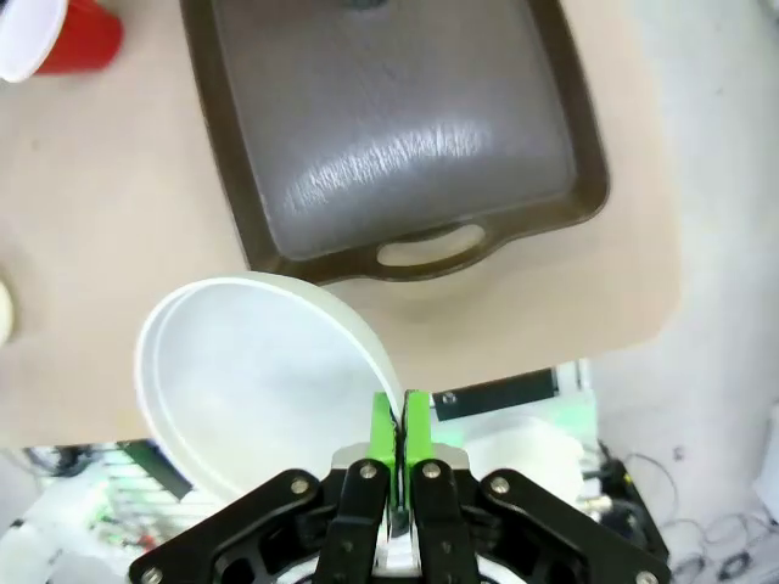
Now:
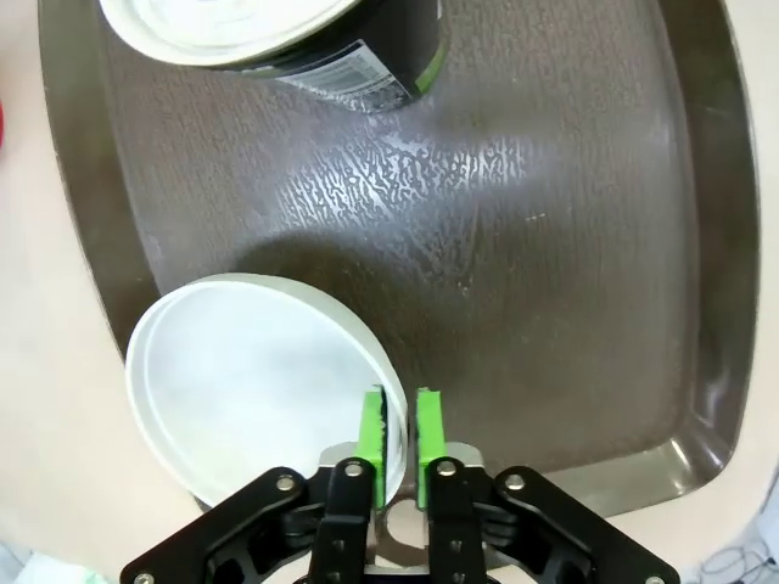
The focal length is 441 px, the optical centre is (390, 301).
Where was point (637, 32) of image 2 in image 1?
out of view
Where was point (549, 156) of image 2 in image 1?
[448, 20]
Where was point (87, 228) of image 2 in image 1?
[197, 70]
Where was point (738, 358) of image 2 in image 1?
[585, 114]
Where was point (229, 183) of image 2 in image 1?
[285, 46]
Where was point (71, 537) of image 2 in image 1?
[100, 397]
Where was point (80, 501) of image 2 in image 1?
[122, 337]
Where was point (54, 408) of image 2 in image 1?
[122, 235]
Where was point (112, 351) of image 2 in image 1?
[189, 165]
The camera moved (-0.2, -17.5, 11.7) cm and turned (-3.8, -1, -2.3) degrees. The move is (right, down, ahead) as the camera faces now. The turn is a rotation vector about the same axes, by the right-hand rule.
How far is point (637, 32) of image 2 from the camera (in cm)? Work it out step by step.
Same point in image 1: out of view, so can't triangulate
Estimated depth ≈ 12.8 cm
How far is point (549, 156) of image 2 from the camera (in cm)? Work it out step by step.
Same point in image 1: (448, 20)
Lens distortion: too large to triangulate
Estimated depth ≈ 15.2 cm
